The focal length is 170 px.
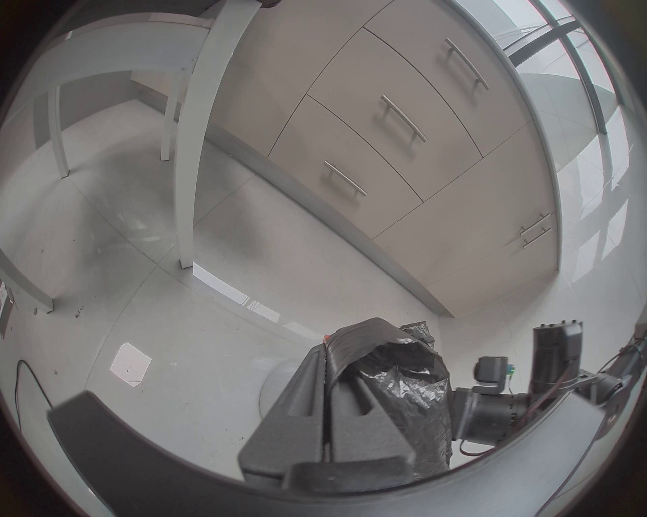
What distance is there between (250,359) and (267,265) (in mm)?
233

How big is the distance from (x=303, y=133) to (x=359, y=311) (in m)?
0.572

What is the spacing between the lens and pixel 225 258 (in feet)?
1.259

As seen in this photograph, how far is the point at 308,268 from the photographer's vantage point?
20.80 inches

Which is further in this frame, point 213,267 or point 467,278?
point 467,278

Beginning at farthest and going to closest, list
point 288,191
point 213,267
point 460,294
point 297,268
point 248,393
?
point 460,294 > point 288,191 > point 297,268 > point 213,267 > point 248,393

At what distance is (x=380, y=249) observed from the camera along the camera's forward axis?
71.4 cm

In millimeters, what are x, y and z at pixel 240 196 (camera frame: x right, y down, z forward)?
(-257, -195, 497)

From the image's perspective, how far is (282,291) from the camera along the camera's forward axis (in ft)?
1.437

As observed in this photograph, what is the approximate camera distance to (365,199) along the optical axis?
52.1cm

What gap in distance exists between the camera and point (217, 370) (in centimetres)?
26.4

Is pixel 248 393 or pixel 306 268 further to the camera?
pixel 306 268

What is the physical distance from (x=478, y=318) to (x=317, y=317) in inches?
37.30

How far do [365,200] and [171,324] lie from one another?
23.06 inches

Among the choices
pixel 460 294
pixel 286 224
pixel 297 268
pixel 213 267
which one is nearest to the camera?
pixel 213 267

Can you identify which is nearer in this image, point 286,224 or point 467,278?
point 286,224

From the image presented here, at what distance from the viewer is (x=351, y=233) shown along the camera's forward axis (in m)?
0.697

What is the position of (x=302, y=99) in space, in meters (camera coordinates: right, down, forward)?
(-0.053, -0.409, 0.349)

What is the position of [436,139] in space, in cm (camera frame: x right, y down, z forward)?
(29.2, -30.6, 34.4)

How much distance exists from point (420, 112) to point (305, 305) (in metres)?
0.577

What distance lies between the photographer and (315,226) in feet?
2.124

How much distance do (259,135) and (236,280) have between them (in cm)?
42.2

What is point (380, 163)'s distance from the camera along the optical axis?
17.00 inches
